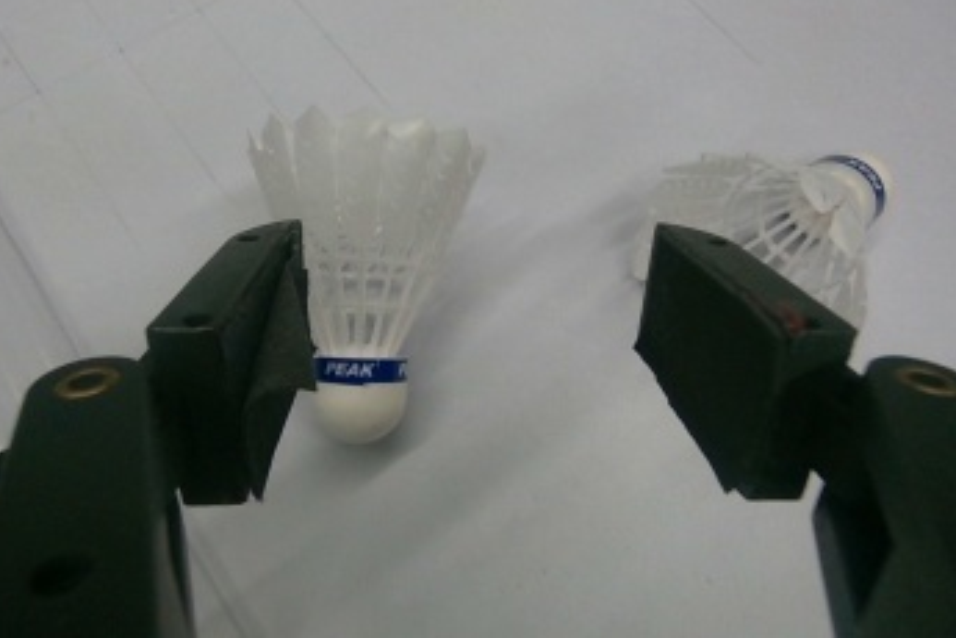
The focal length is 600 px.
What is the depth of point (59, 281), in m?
0.180
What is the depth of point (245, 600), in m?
0.156
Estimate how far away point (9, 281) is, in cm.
17.8
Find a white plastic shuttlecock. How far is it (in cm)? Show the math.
Pixel: (827, 203)
Endpoints: (653, 196), (862, 241)
Size in pixels = sqrt((862 - 653)^2 + (241 - 196)^2) = 214 px
Physical size ≈ 6.0 cm
Distance = focal length * physical size / size in pixels = 600 * 6.0 / 214 = 16.8 cm
